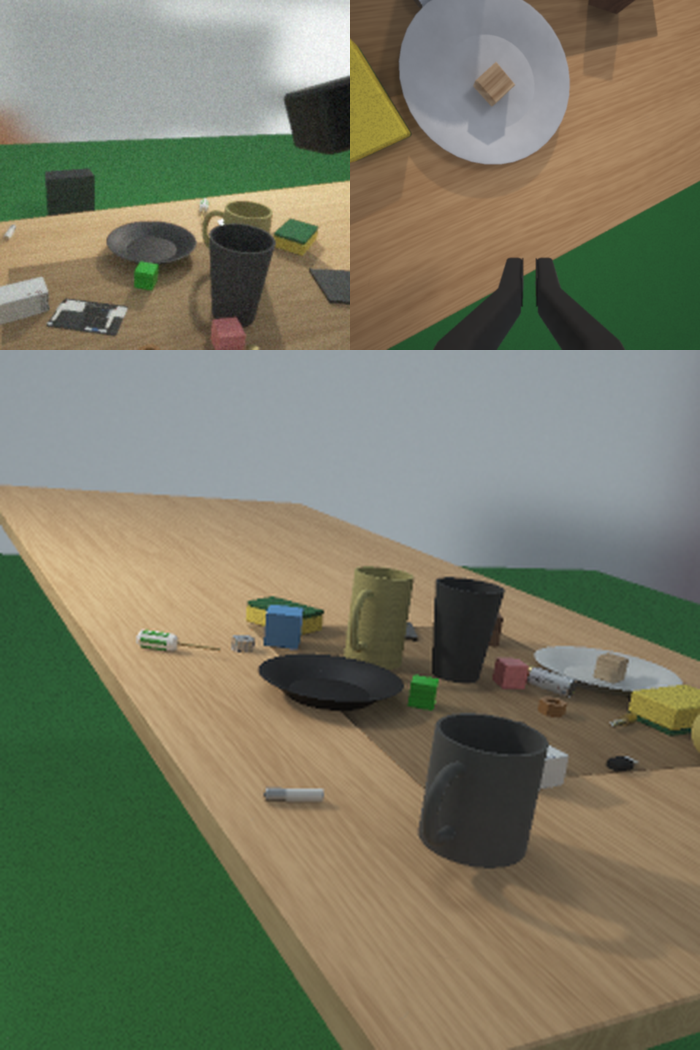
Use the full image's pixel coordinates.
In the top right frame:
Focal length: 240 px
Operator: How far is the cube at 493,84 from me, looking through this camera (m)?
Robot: 0.240 m.
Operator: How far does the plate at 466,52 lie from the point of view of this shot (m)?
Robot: 0.255 m.
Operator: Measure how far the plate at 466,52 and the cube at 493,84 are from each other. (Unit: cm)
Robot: 5.2 cm.
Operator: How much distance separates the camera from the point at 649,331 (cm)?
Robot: 150.5 cm.
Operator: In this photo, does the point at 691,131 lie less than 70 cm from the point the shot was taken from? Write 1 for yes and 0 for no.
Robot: 1
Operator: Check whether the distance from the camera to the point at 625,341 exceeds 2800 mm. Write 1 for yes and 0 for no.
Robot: 0
